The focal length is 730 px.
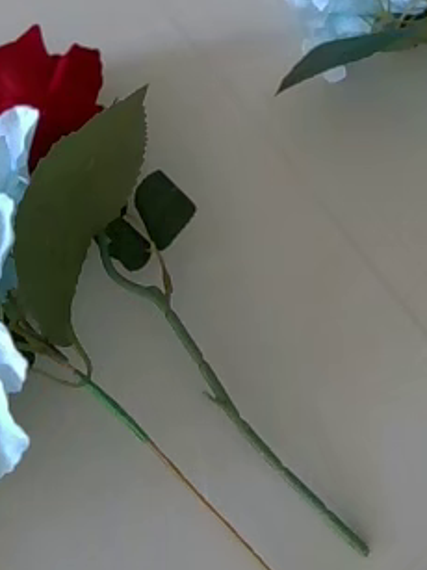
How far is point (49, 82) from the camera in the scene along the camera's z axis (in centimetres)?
33.8

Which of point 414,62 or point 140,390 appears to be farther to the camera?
point 414,62

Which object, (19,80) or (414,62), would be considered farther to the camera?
(414,62)

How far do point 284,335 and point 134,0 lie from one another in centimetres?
21.2

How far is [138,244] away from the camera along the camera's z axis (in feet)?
1.22

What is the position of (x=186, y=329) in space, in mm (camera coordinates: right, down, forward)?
(-13, 22, 387)

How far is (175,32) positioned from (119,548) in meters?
0.28

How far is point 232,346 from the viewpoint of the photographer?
0.39 meters

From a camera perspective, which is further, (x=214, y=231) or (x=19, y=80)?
(x=214, y=231)

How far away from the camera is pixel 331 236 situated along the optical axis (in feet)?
1.34

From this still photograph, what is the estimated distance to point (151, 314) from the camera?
386 millimetres

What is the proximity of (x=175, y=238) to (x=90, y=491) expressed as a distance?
0.13 meters

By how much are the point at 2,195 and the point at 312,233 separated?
19.0cm

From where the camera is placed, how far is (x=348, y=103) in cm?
42.6

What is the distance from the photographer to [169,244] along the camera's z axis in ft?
1.18

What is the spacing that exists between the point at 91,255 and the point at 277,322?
4.08 inches

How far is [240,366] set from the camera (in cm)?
38.8

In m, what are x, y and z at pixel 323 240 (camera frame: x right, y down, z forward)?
(0.062, -0.025, 0.408)

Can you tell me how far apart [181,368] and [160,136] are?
12.7cm

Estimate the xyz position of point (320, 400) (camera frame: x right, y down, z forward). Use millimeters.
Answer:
(57, 60, 392)

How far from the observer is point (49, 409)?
0.37 meters
